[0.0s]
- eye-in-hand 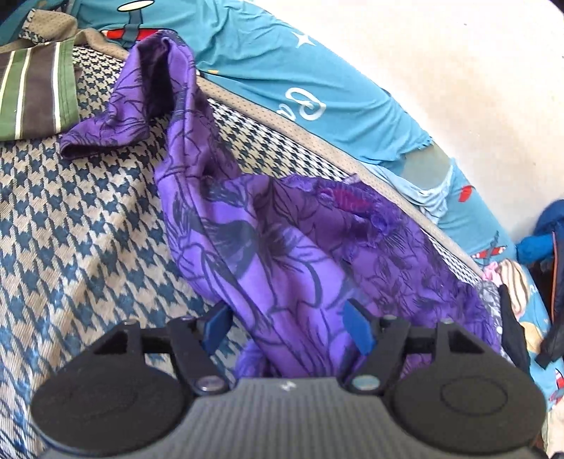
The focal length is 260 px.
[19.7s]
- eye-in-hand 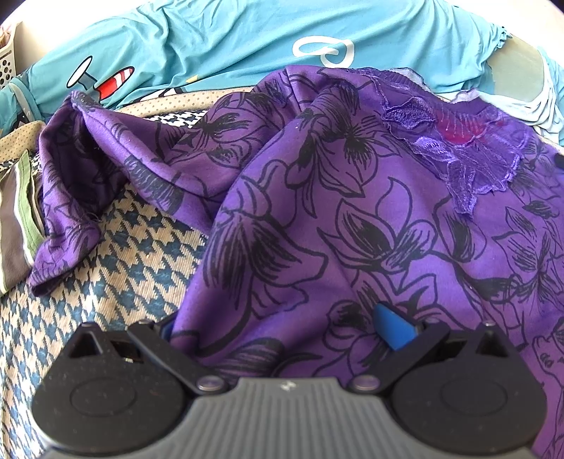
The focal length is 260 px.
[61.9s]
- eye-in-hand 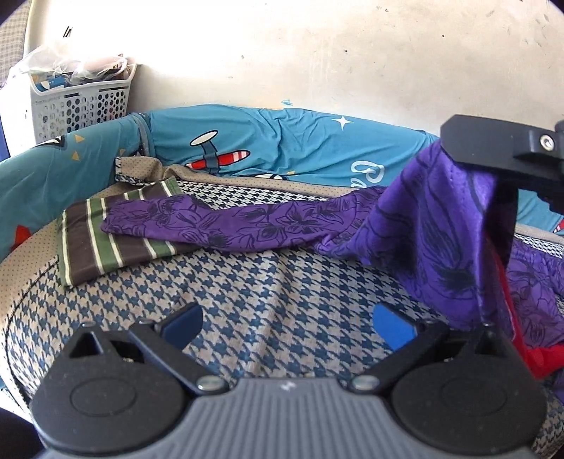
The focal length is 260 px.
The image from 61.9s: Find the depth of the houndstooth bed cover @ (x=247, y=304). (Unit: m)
approximately 0.292 metres
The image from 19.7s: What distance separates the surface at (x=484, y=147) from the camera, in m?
approximately 0.216 metres
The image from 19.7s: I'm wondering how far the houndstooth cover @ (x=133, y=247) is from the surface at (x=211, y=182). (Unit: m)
approximately 0.083 metres
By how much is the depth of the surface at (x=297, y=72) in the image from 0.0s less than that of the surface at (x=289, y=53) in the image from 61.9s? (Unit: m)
0.140 metres
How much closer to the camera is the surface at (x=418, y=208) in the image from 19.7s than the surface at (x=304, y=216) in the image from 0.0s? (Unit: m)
0.107 metres
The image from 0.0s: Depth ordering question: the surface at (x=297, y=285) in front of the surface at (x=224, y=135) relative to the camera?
yes
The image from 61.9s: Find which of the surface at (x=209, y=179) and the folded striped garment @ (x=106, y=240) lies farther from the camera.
the surface at (x=209, y=179)
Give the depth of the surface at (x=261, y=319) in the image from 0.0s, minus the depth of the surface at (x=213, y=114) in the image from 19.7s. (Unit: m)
-0.035 metres
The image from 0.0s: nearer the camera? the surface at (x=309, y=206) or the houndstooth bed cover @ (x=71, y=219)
the houndstooth bed cover @ (x=71, y=219)
